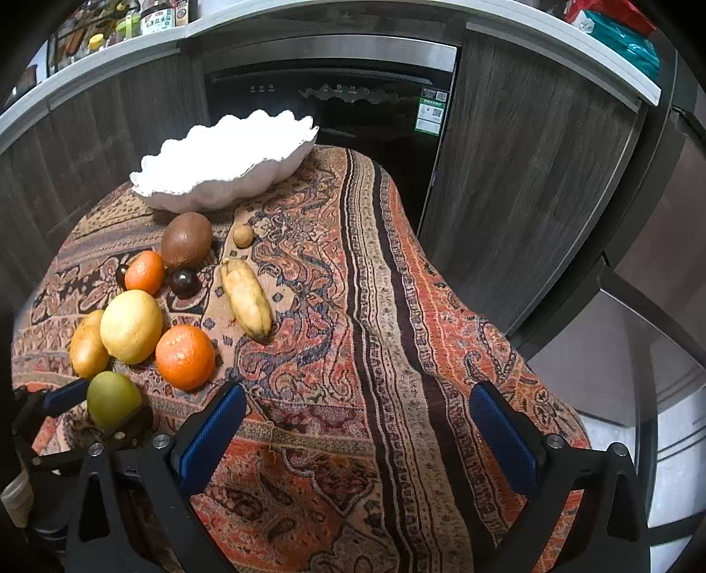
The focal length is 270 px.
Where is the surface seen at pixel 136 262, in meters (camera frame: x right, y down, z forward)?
(-0.210, -0.039, 0.195)

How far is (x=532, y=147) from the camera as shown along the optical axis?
32.9cm

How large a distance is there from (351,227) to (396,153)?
0.918ft

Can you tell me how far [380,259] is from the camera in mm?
257

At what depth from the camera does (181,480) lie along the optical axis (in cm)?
5.3

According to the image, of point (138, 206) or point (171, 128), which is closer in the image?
point (138, 206)

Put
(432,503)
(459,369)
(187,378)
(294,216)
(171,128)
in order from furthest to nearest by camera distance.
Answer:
(171,128) > (294,216) > (459,369) > (187,378) > (432,503)

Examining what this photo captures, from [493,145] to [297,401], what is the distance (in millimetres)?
474

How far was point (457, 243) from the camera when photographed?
552 mm

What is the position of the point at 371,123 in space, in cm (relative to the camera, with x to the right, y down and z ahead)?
(2.9, -33.7, 42.8)

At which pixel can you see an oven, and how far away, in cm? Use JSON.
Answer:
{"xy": [335, 102], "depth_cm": 41.7}

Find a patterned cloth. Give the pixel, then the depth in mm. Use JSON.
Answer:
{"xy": [397, 308], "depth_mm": 222}

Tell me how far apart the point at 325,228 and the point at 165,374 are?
20.7 cm

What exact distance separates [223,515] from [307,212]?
30.5cm

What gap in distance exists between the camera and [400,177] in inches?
19.53

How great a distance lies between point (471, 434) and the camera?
13.9 centimetres

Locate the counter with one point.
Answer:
[110,55]

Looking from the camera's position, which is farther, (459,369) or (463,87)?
(463,87)

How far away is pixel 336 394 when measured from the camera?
176 millimetres

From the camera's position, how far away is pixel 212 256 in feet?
0.836
